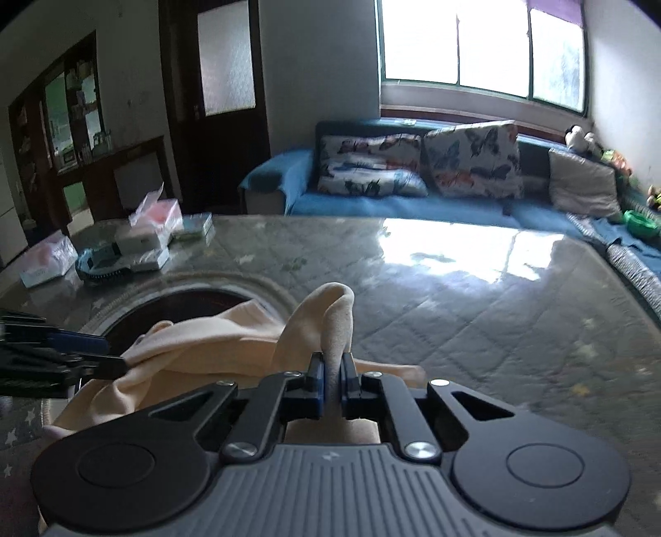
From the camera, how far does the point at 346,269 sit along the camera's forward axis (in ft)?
1.290

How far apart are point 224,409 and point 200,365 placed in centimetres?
15.7

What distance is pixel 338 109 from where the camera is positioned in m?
1.773

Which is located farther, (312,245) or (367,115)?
(367,115)

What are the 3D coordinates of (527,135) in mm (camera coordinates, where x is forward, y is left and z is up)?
(1749, -1475, 1139)

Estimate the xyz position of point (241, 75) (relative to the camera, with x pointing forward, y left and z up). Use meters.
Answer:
(1.967, 0.711, 1.704)

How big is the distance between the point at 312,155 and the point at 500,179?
1139 mm

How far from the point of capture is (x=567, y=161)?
4.632 feet

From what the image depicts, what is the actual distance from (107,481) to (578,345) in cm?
37.7

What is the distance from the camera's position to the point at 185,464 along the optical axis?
48 millimetres

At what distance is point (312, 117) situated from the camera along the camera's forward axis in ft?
5.976

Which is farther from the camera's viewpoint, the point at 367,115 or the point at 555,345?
the point at 367,115

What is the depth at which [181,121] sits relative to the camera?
6.640ft

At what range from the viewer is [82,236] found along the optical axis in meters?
0.588

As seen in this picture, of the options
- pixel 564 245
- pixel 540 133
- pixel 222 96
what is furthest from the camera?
pixel 222 96

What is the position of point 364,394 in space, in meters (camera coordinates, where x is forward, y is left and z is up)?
(0.095, -0.011, -0.034)

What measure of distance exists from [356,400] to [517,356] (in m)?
0.236

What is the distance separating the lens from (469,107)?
1992mm

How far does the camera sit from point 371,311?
0.322m

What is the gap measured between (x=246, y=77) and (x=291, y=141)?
31.00 inches

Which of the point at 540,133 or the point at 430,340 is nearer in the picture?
the point at 430,340

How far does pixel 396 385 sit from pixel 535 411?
0.660 feet

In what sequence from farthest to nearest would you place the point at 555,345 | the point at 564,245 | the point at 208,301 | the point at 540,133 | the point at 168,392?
the point at 540,133 → the point at 564,245 → the point at 208,301 → the point at 555,345 → the point at 168,392
